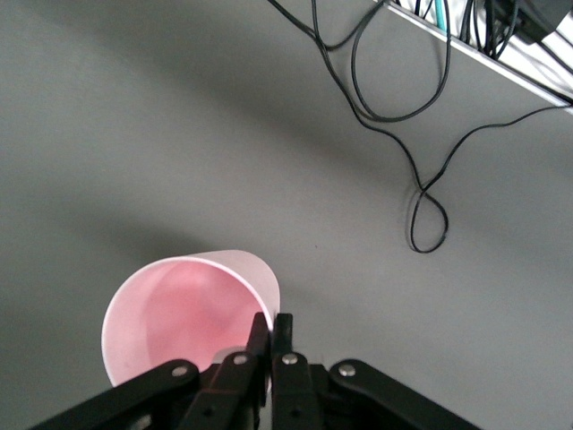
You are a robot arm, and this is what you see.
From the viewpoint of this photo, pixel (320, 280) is 16.9 inches away.
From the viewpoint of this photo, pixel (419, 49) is 16.6 inches away.
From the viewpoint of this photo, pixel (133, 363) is 6.2 inches away.
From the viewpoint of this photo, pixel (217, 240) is 16.4 inches away.
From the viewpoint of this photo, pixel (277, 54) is 16.1 inches away.
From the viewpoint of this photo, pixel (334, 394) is 4.2 inches away.
